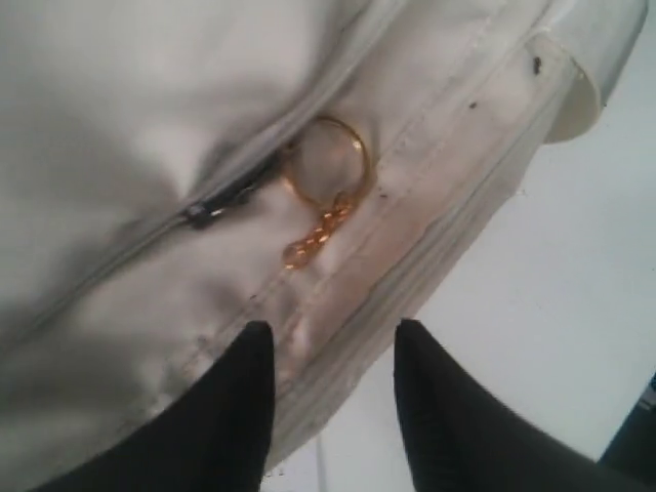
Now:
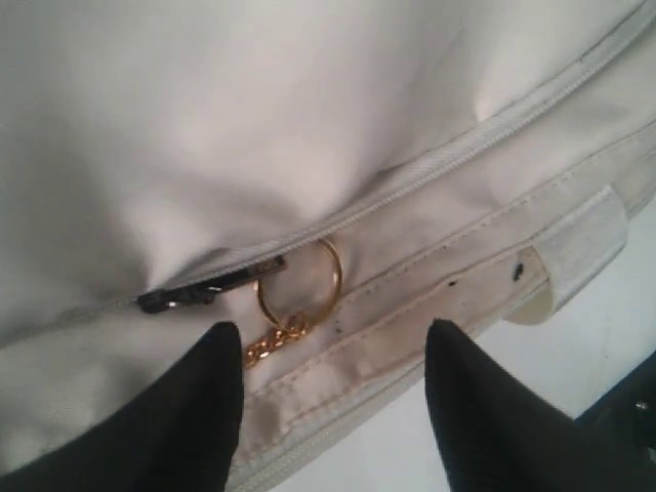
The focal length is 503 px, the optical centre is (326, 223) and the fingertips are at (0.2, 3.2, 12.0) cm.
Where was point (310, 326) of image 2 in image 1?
[354, 201]
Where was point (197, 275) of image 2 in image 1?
[222, 179]
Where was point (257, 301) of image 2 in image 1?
[294, 191]
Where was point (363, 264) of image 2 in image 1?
[382, 129]
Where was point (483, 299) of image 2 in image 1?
[509, 110]
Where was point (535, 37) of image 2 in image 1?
out of view
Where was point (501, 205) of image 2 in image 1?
[488, 12]
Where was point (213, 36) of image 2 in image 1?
out of view
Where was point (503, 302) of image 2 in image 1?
[533, 100]
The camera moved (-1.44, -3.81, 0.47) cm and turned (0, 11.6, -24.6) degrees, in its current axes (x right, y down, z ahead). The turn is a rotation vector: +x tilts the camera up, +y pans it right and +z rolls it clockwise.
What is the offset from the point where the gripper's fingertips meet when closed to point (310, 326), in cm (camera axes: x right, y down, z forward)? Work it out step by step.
Same point in image 1: (354, 201)
Lens distortion: small
Without the rotation = (354, 201) rotated by (0, -11.6, 24.6) degrees = (261, 193)
Disparity in y = 193 - 326 = -133 px
Pixels from centre = 193 - 223 = -30 px
Depth = (focal length * move down - pixels from centre * move ahead) / disparity = (503 * (-3.81) - (-30) * 0.47) / (-133) = (-1916.43 - (-14.1)) / (-133) = -1902.33 / (-133) = 14.3 cm
Right of the camera = (x - centre x) * depth / focal length = (310 - 326) * 14.3 / 503 = -0.5 cm
Down from the camera = (y - centre y) * depth / focal length = (326 - 223) * 14.3 / 503 = 2.9 cm
Offset = (right, down, depth) - fingertips = (-0.5, 2.9, 14.3) - (0.2, 3.2, 12.0) = (-0.7, -0.3, 2.3) cm
Is that point where the fingertips would close? no
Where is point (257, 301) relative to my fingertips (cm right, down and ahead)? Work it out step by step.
Same point in image 1: (294, 191)
Lens distortion: small
Without the rotation = (294, 191) rotated by (0, -11.6, 24.6) degrees = (209, 157)
Disparity in y = 157 - 301 = -144 px
Pixels from centre = 157 - 223 = -66 px
Depth = (focal length * move down - pixels from centre * move ahead) / disparity = (503 * (-3.81) - (-66) * 0.47) / (-144) = (-1916.43 - (-31.02)) / (-144) = -1885.41 / (-144) = 13.1 cm
Right of the camera = (x - centre x) * depth / focal length = (257 - 326) * 13.1 / 503 = -1.8 cm
Down from the camera = (y - centre y) * depth / focal length = (301 - 223) * 13.1 / 503 = 2.0 cm
Offset = (right, down, depth) - fingertips = (-1.8, 2.0, 13.1) - (0.2, 3.2, 12.0) = (-2.0, -1.2, 1.1) cm
Is that point where the fingertips would close? maybe
